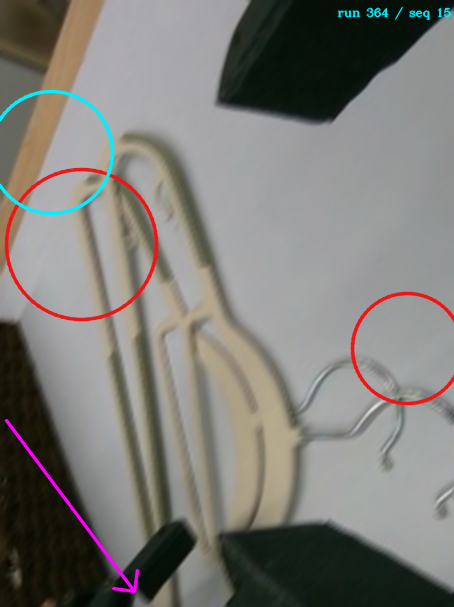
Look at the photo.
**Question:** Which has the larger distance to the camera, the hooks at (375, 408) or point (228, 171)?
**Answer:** point (228, 171)

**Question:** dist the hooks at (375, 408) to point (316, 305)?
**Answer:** 5.6 centimetres

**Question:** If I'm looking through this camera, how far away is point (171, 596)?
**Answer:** 30.0 centimetres

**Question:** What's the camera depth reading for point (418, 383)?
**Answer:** 20.4 centimetres

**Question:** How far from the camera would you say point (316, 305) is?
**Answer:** 24.1 centimetres

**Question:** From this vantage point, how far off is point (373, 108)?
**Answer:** 22.8 centimetres

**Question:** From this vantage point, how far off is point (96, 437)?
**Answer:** 37.4 centimetres

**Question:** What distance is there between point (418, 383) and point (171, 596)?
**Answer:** 21.8 centimetres

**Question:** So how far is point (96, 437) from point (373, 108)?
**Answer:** 29.1 centimetres

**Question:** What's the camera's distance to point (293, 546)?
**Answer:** 8.1 centimetres

